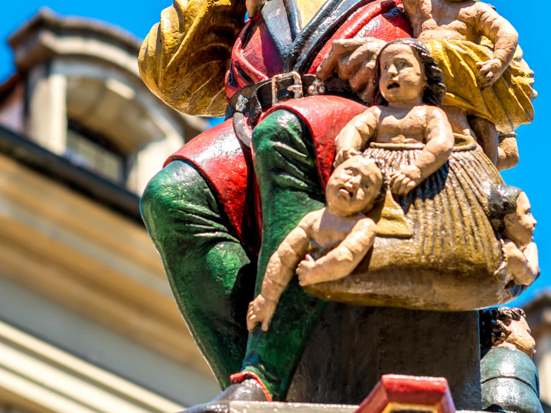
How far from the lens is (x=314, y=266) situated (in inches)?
369

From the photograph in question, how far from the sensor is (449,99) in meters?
10.2

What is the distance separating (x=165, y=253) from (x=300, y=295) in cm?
82

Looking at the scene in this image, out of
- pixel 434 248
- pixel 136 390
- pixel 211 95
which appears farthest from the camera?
pixel 136 390

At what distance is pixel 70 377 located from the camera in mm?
36585

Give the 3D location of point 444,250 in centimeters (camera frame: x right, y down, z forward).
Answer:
(37, 10, 935)

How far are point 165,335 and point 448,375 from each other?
28.3 meters

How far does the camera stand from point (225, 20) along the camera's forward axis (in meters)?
11.4

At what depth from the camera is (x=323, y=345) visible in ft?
31.8

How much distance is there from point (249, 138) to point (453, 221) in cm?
112

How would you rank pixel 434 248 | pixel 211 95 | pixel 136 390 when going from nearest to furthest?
1. pixel 434 248
2. pixel 211 95
3. pixel 136 390

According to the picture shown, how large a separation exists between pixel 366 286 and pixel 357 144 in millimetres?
479

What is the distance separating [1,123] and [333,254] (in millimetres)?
30178

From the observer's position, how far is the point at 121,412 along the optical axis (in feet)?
120

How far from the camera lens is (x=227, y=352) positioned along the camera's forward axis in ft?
33.6

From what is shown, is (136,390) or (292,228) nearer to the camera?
(292,228)

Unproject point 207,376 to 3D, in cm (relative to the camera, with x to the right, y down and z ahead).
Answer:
(-61, 153, 3795)

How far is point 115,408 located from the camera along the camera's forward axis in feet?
120

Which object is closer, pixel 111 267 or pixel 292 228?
pixel 292 228

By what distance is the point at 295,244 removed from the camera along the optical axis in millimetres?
9526

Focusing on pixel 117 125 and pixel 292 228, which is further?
pixel 117 125

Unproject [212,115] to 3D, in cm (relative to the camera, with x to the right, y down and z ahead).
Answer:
(-18, -26, 1192)

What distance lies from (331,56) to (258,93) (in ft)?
1.10
